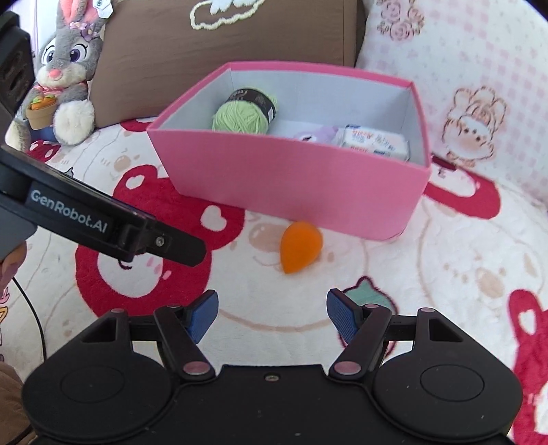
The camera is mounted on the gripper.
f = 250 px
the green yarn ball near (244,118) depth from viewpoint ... 309 mm.
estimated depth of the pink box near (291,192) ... 246 mm.
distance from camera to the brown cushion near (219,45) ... 320 mm.
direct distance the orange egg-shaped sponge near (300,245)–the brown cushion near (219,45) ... 348 mm.
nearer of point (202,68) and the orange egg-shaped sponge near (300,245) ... The orange egg-shaped sponge near (300,245).
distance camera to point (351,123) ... 359 mm.
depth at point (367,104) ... 320 mm.
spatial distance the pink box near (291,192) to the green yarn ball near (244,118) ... 140 mm.
